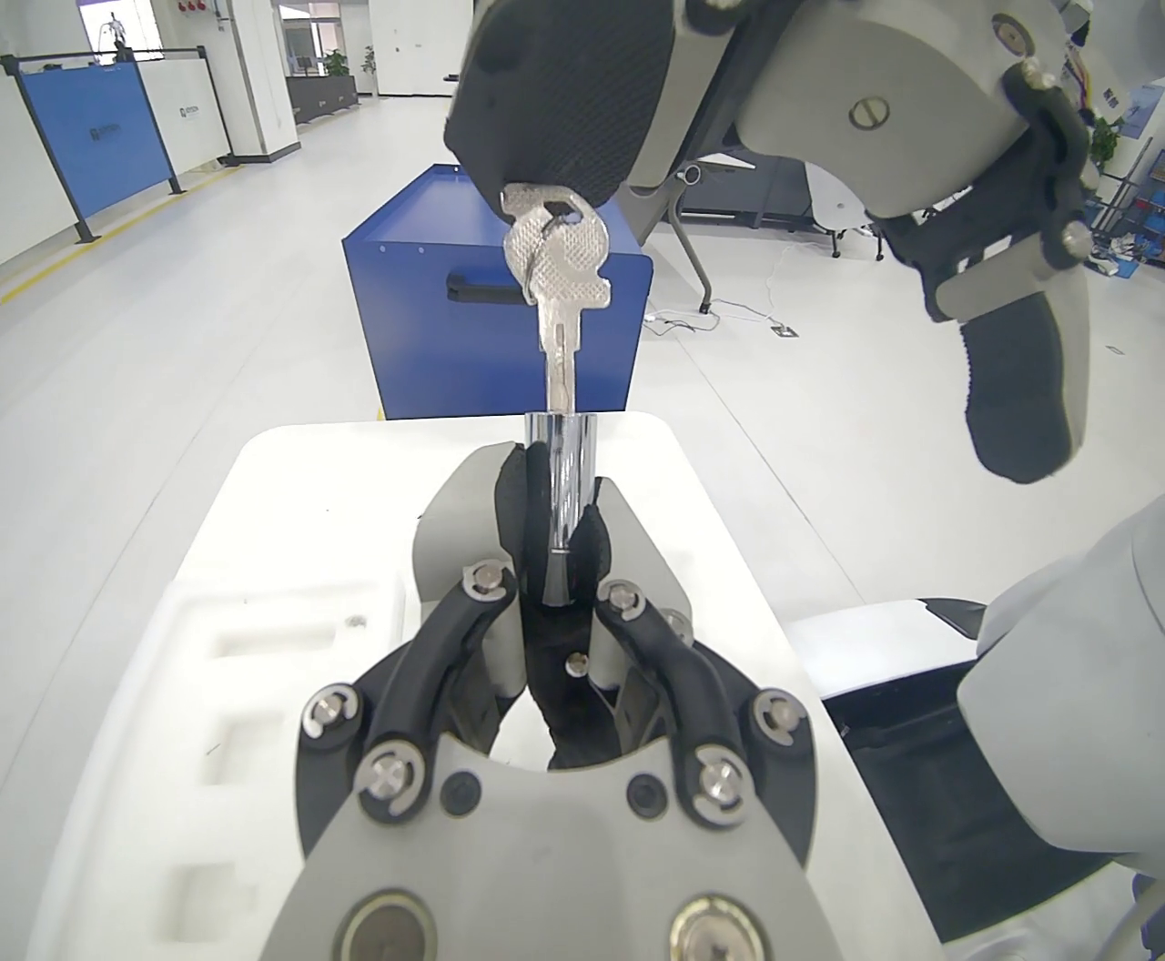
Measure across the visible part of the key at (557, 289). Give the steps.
Real span ≈ 5.6 cm
Endpoints: (553, 187), (563, 413)
Span in the image = √((563 − 553)² + (413 − 187)²) = 226 px
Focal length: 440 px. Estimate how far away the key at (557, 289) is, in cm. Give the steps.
Depth = focal length × real span / span in the image = 440 × 5.6 / 226 = 10.9 cm
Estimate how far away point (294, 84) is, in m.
5.07
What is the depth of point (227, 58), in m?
3.99
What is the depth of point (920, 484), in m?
1.58
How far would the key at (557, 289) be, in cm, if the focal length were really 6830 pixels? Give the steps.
Depth = focal length × real span / span in the image = 6830 × 5.6 / 226 = 169.2 cm
